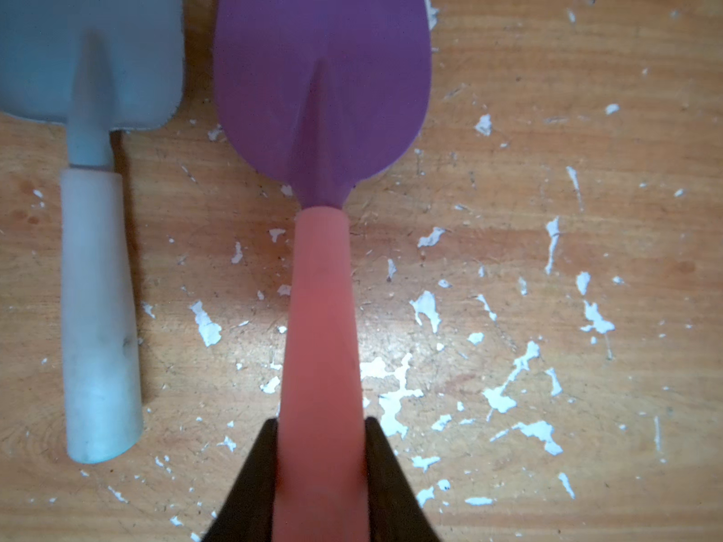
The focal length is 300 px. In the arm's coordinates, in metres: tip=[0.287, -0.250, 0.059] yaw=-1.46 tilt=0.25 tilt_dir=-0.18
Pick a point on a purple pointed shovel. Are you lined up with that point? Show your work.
Purple pointed shovel: pixel (323, 66)
Going straight down, the gripper lands at: (311, 357)
Error right in the picture ≈ 0.005 m
Error up in the picture ≈ 0.108 m
Picture right, in the arm's axes = (cos(yaw), sin(yaw)) = (cos(-1.46), sin(-1.46)) = (0.111, -0.994)
Picture up, in the arm's axes = (-sin(yaw), cos(yaw)) = (0.994, 0.111)
Move = error right × picture right + error up × picture up = 0.005 × (0.111, -0.994) + 0.108 × (0.994, 0.111) = (0.108, 0.007) m
Goal = tip + move = (0.287, -0.250) + (0.108, 0.007) = (0.395, -0.243) m
Length of the move = √(0.108² + 0.007²) = 0.108 m
Lined up (within 0.02 m)? 0.108 ≥ 0.02, so no
